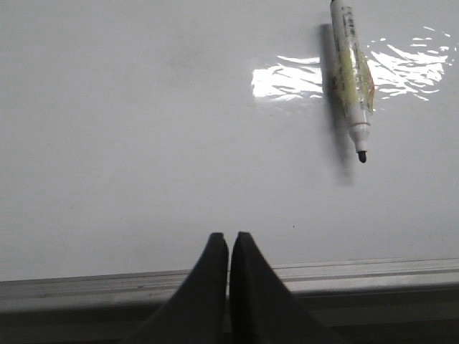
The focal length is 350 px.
Q: I'm the arm. In my wrist camera, how far is the white marker at (351, 75) above or below where I'm pointing? Use a full sentence.
A: On the wrist cam picture, the white marker at (351, 75) is away from where the fingers aim, vertically, by 3.9 centimeters up.
Q: The white marker at (351, 75): still ahead of the fingertips after they advance 7 centimeters in the direction they face? (Y/N)
A: Y
Q: sideways offset the white marker at (351, 75) vs gripper
Use a full sentence.
A: The horizontal offset in the image from the tool tip to the white marker at (351, 75) is 8.5 centimeters to the right.
